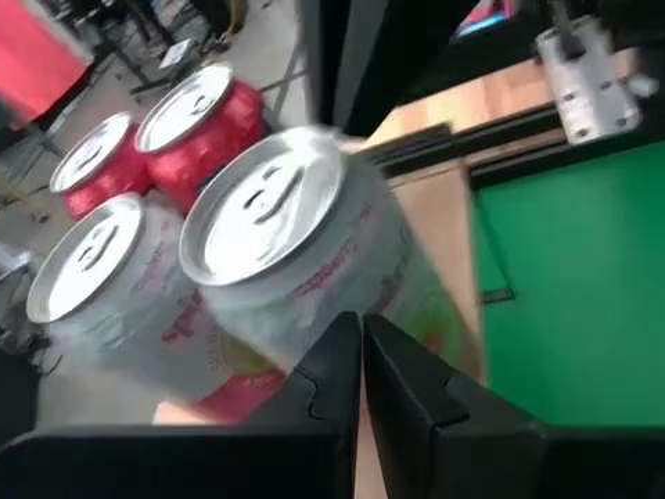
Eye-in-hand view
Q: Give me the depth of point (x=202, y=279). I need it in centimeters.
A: I'd say 11.6 cm.
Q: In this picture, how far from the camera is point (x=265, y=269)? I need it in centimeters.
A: The depth is 10.5 cm.
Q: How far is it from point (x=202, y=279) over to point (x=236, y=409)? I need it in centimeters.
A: Around 9.3 cm, point to point.
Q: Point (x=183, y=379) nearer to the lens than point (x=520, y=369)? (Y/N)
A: Y
